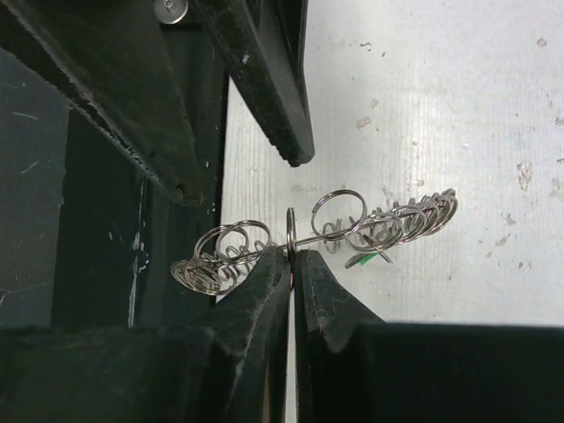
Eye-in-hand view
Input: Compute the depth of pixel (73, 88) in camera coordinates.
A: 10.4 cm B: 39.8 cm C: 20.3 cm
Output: A
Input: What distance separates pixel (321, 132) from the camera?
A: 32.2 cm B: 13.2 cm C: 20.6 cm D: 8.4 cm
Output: A
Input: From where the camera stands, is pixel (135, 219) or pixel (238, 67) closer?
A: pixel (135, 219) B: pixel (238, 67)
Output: B
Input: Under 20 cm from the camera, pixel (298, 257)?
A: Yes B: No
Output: A
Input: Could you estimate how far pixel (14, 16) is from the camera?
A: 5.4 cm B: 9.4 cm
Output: B
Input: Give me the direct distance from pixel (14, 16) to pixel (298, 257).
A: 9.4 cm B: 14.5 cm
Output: A
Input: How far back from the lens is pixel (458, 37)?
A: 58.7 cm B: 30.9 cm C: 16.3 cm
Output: B
